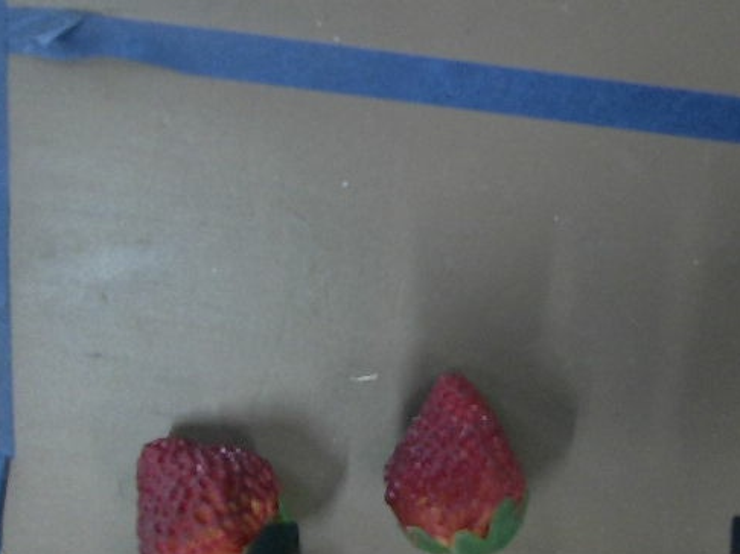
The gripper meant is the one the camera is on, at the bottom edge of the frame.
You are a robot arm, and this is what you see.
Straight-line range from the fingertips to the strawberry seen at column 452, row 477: 0.025 m.
